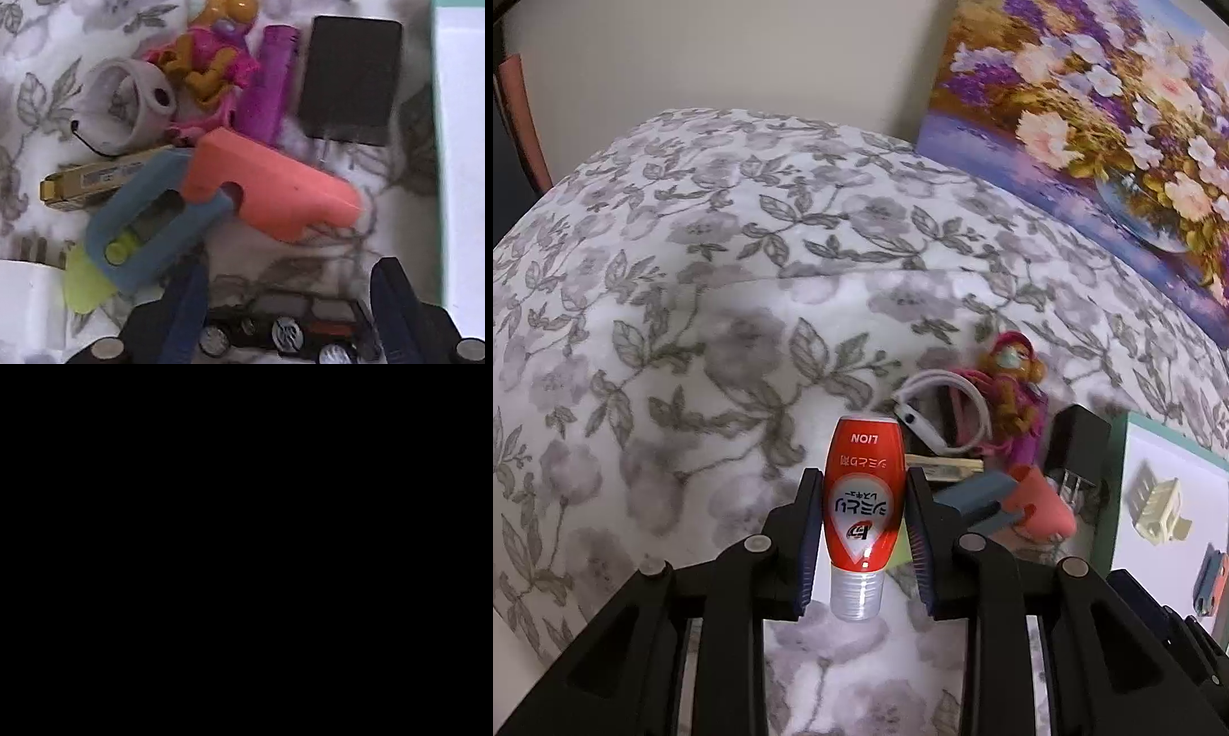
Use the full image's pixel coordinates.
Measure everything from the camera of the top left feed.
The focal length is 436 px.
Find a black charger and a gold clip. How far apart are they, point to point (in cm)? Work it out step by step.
Black charger: pixel (352, 78), depth: about 18.0 cm
Gold clip: pixel (86, 180), depth: about 19.8 cm
Gap across the image: about 13.4 cm
Depth gap = 19.8 - 18.0 = 1.8 cm
Distance = sqrt(gap across the image^2 + depth gap^2) = sqrt(13.4^2 + 1.8^2) = 13.5 cm
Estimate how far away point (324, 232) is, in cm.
18.4
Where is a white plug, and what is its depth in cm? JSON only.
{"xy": [25, 304], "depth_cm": 17.3}
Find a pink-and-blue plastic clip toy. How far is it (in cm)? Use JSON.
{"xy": [207, 204], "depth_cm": 17.2}
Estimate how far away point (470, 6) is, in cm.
18.9
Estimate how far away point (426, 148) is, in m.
0.189
